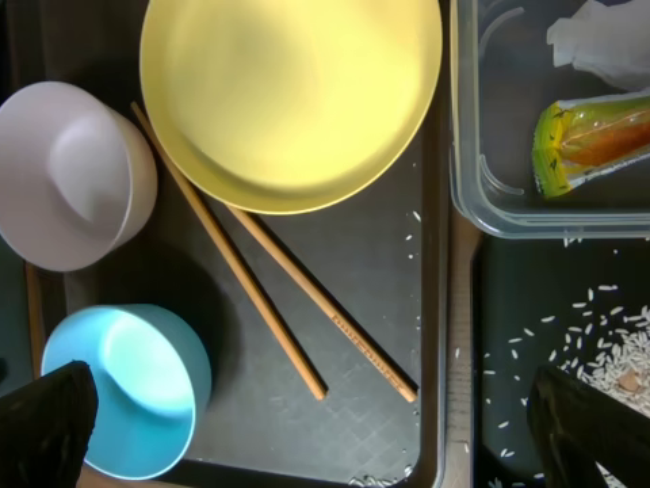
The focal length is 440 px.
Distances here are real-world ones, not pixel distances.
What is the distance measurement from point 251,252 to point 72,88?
14.7cm

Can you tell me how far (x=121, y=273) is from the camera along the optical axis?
32.2 centimetres

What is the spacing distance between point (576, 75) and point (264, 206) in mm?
186

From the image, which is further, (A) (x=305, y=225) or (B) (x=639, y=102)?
(A) (x=305, y=225)

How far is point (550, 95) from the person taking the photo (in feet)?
0.784

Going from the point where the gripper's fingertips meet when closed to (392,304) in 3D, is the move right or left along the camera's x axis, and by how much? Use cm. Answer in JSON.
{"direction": "right", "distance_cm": 4.6}

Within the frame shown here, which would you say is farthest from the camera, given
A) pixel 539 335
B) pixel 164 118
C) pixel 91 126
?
pixel 91 126

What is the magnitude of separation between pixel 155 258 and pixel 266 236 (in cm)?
9.0

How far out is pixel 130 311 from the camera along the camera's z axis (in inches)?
10.53

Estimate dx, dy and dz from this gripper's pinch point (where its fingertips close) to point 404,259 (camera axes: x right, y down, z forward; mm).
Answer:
(53, -25, 178)

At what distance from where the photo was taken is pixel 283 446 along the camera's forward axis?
309 mm

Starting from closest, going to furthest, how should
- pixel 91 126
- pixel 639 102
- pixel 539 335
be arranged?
pixel 639 102, pixel 539 335, pixel 91 126

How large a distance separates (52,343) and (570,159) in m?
0.335

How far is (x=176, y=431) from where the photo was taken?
1.014 ft

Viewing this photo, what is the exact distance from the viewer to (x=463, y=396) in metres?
0.275

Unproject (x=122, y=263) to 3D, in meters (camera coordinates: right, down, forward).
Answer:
(-0.151, 0.015, 0.321)

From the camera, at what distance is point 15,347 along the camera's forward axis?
13.44 inches

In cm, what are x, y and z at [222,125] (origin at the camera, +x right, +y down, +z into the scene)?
(-6.7, -7.8, 28.6)

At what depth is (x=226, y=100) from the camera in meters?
0.283

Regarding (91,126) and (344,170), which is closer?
(344,170)

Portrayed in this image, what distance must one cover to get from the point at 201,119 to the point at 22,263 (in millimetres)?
199

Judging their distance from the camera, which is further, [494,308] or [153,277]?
[153,277]

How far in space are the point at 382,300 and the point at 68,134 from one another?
0.830ft

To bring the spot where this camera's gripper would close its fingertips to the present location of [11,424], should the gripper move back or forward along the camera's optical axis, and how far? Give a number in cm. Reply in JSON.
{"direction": "back", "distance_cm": 2.4}

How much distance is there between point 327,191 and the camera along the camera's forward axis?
269 millimetres

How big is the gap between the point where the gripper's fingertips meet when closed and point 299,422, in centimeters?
22.7

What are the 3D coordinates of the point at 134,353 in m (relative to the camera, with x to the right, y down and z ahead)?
(-0.144, 0.082, 0.325)
